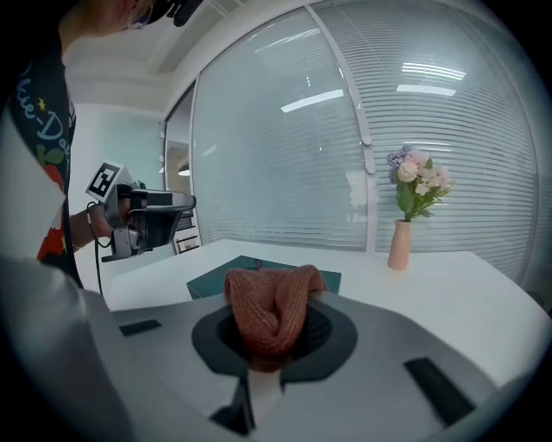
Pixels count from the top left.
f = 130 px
> How far into the scene is point 339,106, counting from the camera?
14.8 in
> How far is point 237,216 from where the picture was taken?
28.5 in
> Guess how far point 220,173 is from the lens.
29.4 in
